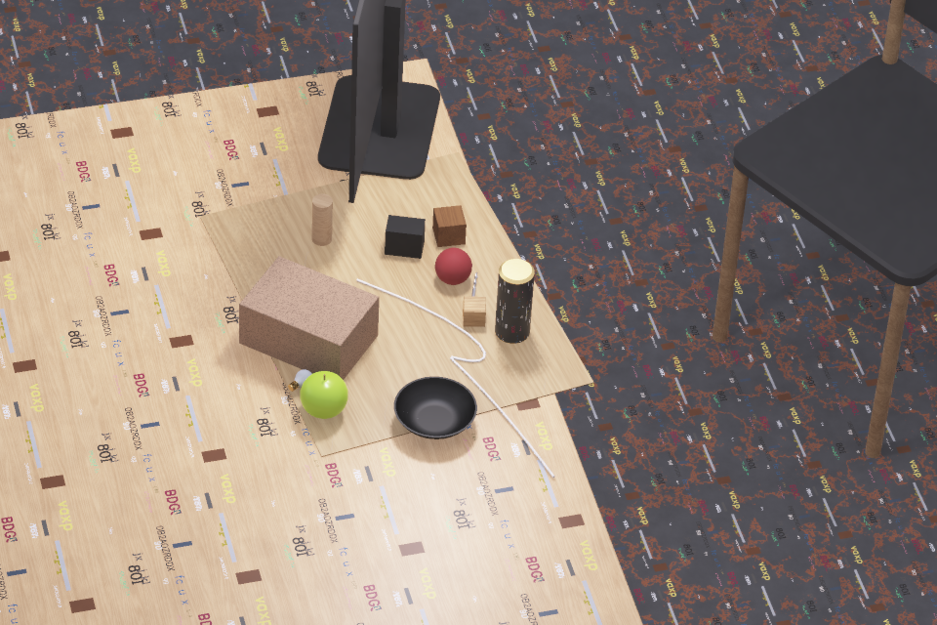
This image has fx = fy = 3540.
Less than 200 centimetres between the lens and the bulb at (299, 380)?
No.

Camera distance of the can at (514, 301)? A rough figure will do. Say it as you would aloud.
Five hundred twenty-three centimetres.

How far is pixel (479, 243) from me, looking through this camera? A rough figure will do. Say it as you would aloud.
Five hundred forty-five centimetres.

The box at (308, 318): less than 300 centimetres from camera?
No.

Tell me how far into the scene pixel (666, 197) sits, measured from the camera. A rough figure will do. Say it as you would aloud.
Six hundred seventy-five centimetres.

How far back from the lens is pixel (551, 282)? A rough figure will do. Say it as you would aloud.
Six hundred fifty-eight centimetres.

Quick sanity check: pixel (568, 400) more than 900 centimetres out from the camera?
No.

